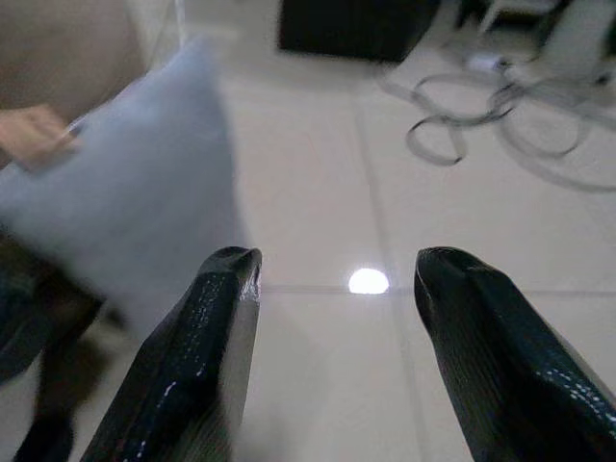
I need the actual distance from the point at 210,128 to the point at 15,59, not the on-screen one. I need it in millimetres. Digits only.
180
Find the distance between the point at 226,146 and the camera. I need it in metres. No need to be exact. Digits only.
0.45
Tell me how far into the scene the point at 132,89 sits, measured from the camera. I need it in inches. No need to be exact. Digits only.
14
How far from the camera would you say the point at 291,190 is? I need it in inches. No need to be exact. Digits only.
32
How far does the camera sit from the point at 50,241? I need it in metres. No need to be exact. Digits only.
0.31
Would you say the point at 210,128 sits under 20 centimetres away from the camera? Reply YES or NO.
NO
